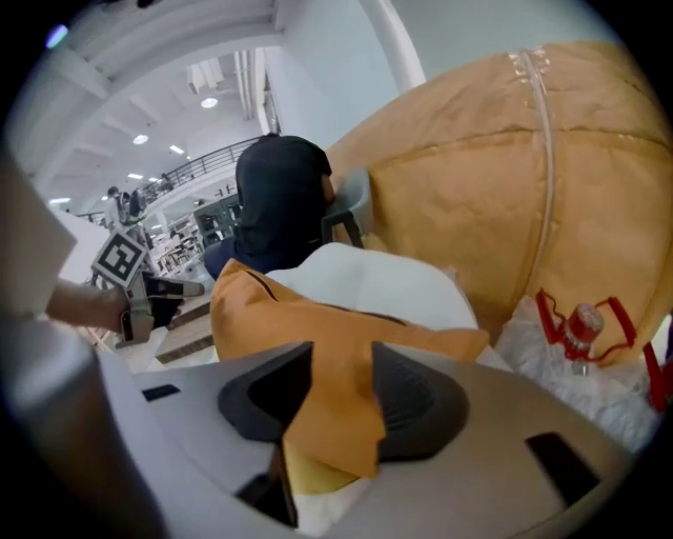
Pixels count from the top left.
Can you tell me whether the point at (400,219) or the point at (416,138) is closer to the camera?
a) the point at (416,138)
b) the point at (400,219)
a
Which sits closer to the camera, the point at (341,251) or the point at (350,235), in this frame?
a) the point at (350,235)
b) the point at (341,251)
b
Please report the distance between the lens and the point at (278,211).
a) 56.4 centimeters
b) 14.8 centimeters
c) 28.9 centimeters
a
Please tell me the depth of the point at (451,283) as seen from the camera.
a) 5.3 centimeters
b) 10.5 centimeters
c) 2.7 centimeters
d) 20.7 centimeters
d
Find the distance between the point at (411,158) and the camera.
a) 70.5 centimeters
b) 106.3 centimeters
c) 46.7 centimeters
c
